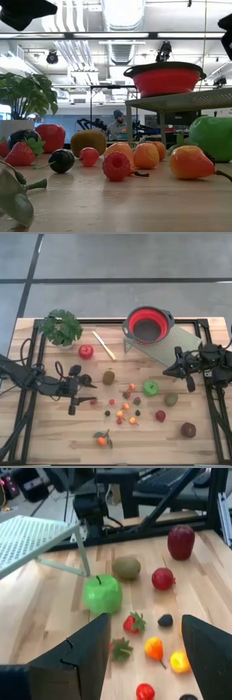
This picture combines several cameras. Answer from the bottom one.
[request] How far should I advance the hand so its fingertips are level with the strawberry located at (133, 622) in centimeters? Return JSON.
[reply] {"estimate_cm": 22.4}
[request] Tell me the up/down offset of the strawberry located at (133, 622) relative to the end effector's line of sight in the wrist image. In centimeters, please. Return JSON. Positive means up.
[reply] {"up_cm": -12.9}
